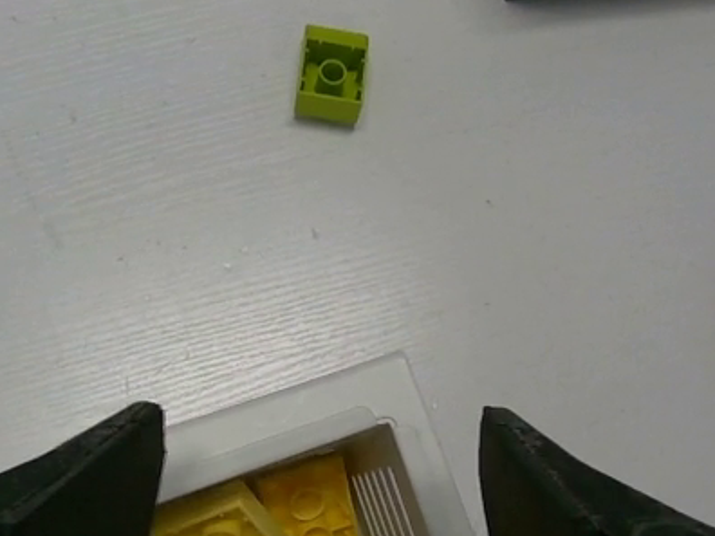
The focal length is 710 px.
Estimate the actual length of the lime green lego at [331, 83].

44 mm.

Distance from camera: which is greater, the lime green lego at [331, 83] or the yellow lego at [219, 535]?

The lime green lego.

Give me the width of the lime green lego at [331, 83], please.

31 mm.

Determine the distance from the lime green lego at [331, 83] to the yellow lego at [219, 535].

218 mm.

